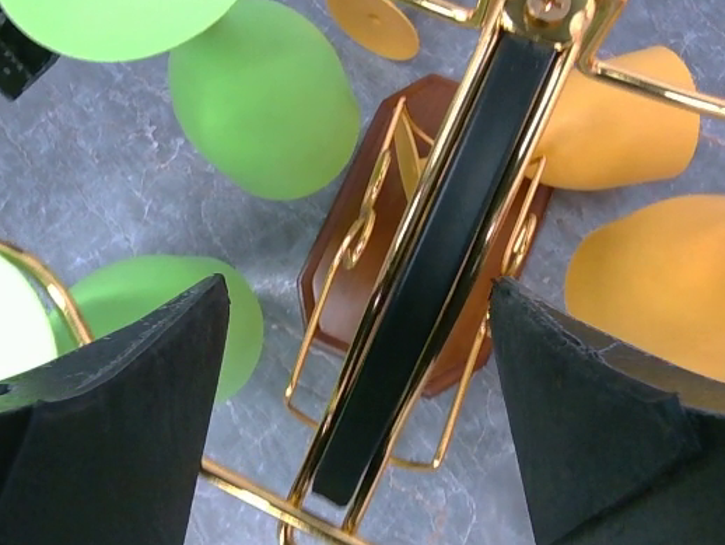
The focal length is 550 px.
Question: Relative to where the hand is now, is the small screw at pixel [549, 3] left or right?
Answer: right

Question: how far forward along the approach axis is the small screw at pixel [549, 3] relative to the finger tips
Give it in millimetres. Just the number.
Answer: 14

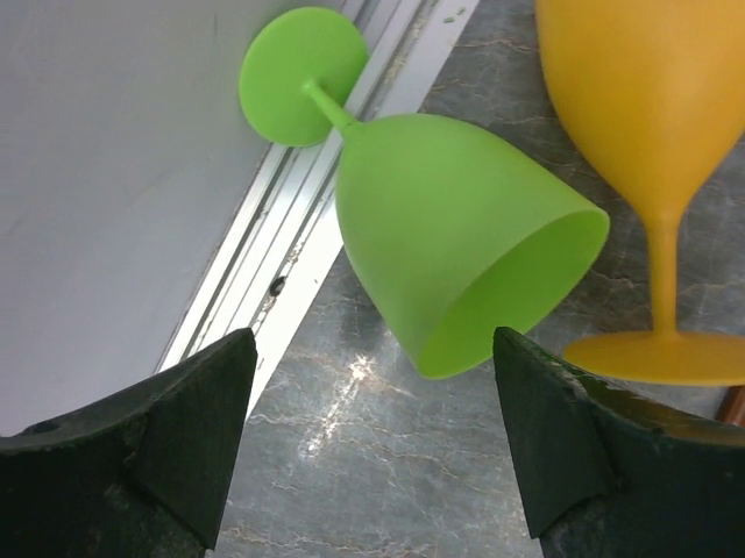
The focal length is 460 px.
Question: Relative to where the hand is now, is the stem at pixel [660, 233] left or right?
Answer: right

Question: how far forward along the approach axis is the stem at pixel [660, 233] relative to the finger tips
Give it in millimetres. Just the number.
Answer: 39

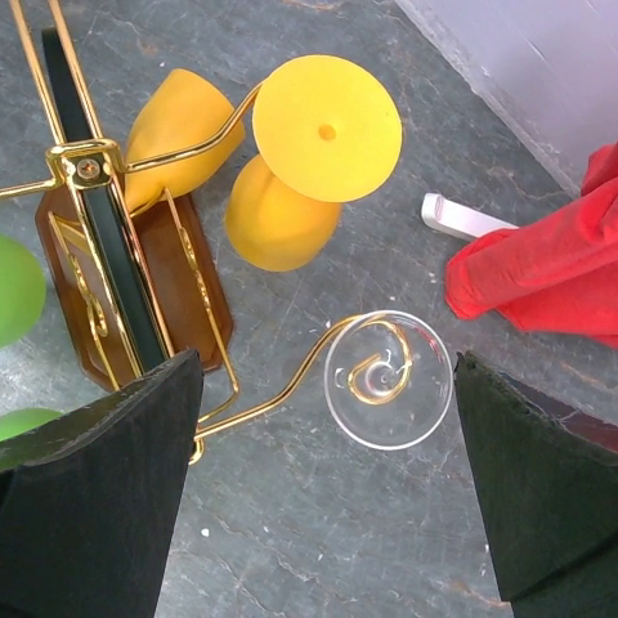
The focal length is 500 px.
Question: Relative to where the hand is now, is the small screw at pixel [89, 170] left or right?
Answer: left

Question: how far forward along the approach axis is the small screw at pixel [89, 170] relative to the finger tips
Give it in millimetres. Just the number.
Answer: 82

